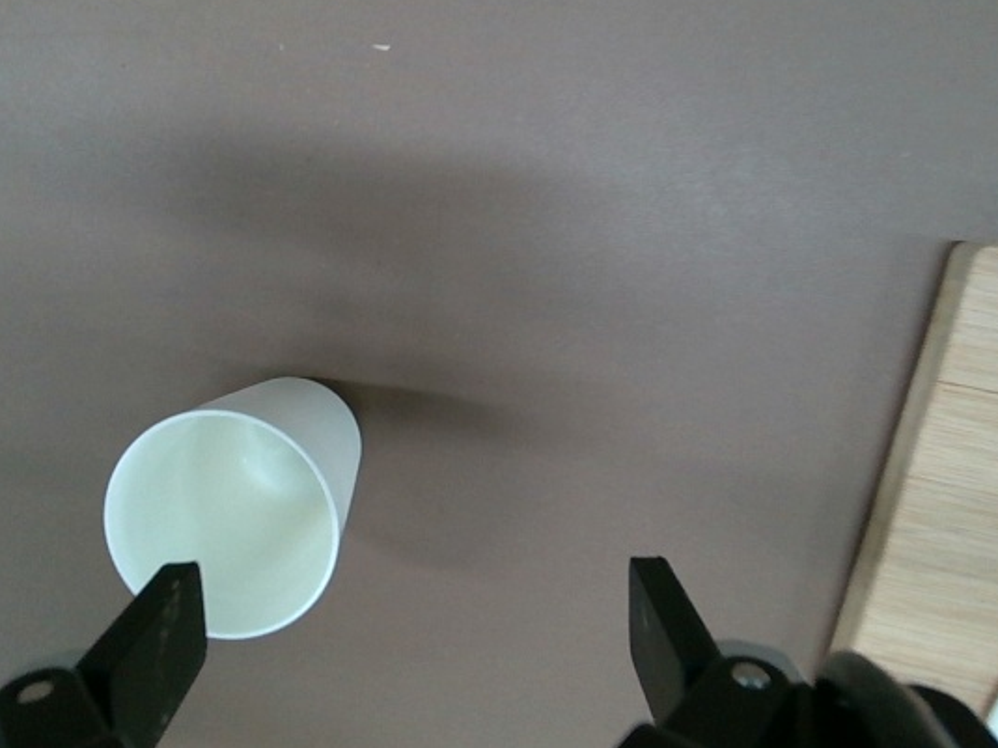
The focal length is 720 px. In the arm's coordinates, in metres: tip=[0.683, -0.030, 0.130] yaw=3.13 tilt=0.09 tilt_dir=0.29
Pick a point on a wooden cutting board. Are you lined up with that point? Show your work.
Wooden cutting board: pixel (950, 597)
Spot straight below the gripper: (463, 406)
Error right in the image ≈ 0.192 m
Error up in the image ≈ -0.073 m
Image right, in the arm's axes = (cos(yaw), sin(yaw)) = (cos(3.13), sin(3.13)) = (-1.000, 0.012)
Image up, in the arm's axes = (-sin(yaw), cos(yaw)) = (-0.012, -1.000)
Move = error right × image right + error up × image up = 0.192 × (-1.000, 0.012) + (-0.073) × (-0.012, -1.000) = (-0.191, 0.075) m
Goal = tip + move = (0.683, -0.030) + (-0.191, 0.075) = (0.492, 0.045) m
Distance to move = √((-0.191)² + 0.075²) = 0.205 m
Lined up (within 0.02 m)? 0.205 ≥ 0.02, so no
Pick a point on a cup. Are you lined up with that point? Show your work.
Cup: pixel (237, 485)
Spot straight below the gripper: (463, 406)
Error right in the image ≈ -0.089 m
Error up in the image ≈ -0.028 m
Image right, in the arm's axes = (cos(yaw), sin(yaw)) = (cos(3.13), sin(3.13)) = (-1.000, 0.012)
Image up, in the arm's axes = (-sin(yaw), cos(yaw)) = (-0.012, -1.000)
Move = error right × image right + error up × image up = -0.089 × (-1.000, 0.012) + (-0.028) × (-0.012, -1.000) = (0.089, 0.027) m
Goal = tip + move = (0.683, -0.030) + (0.089, 0.027) = (0.772, -0.003) m
Distance to move = √(0.089² + 0.027²) = 0.093 m
Lined up (within 0.02 m)? 0.093 ≥ 0.02, so no
